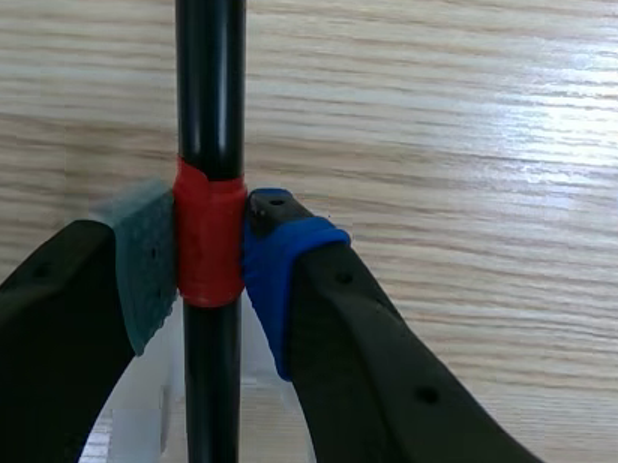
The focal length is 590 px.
Question: Measure the black charging rod at column 212, row 15 to the spot at pixel column 615, row 417, straight line. Give it in cm. Return JSON.
Answer: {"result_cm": 21.1}

Question: Measure the spot at pixel column 485, row 147 to the spot at pixel column 8, row 426, straight line. Give it in cm. Return JSON.
Answer: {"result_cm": 14.1}

Question: Measure the spot at pixel column 36, row 93 to the spot at pixel column 596, row 53, straight line. Give it in cm. Return JSON.
Answer: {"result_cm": 15.0}

Question: Measure the spot at pixel column 17, row 456 to the spot at pixel column 90, row 367, straight line. Give it in cm. Return JSON.
Answer: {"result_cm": 1.9}

